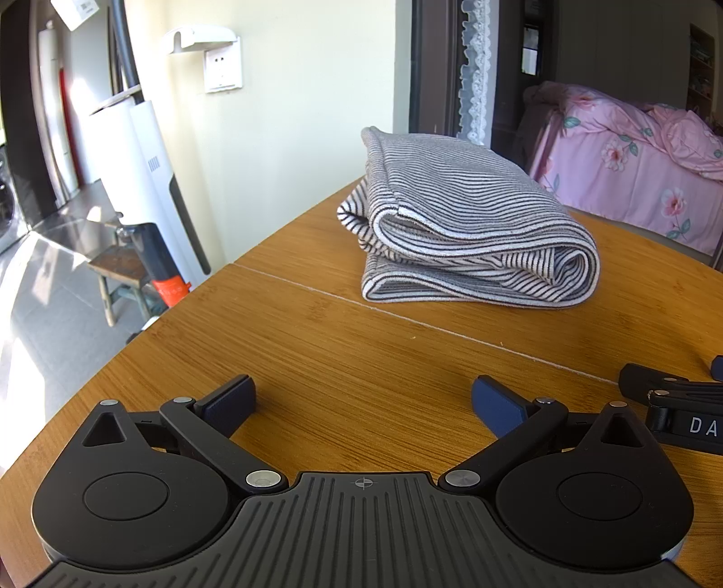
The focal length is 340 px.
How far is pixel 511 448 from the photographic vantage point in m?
0.070

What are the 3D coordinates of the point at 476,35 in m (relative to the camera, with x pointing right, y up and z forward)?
(0.262, 0.601, 0.574)

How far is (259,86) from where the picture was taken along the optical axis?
20.80 inches

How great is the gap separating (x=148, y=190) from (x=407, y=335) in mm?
574

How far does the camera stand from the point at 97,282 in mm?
1106

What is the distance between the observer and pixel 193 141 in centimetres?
66.2

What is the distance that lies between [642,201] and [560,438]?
128.7 cm

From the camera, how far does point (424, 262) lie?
0.708 ft

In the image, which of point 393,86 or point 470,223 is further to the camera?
point 393,86

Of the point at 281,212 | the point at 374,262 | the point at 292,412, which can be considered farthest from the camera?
the point at 281,212

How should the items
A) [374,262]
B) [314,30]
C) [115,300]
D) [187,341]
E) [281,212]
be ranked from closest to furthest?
[187,341]
[374,262]
[314,30]
[281,212]
[115,300]

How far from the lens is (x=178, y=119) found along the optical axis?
636 millimetres

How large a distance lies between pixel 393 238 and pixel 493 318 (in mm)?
79

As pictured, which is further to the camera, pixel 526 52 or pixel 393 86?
pixel 526 52

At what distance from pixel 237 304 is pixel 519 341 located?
0.176 metres

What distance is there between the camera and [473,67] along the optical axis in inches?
24.47

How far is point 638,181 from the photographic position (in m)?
0.834

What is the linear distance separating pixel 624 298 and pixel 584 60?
3.222 meters

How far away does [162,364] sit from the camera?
0.546ft

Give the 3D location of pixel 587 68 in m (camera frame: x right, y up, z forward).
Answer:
(1.989, 2.017, 1.975)

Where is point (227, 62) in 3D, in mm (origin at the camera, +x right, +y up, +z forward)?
(-262, 459, 509)

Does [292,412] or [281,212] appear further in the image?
[281,212]

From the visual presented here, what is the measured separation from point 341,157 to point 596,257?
480 mm
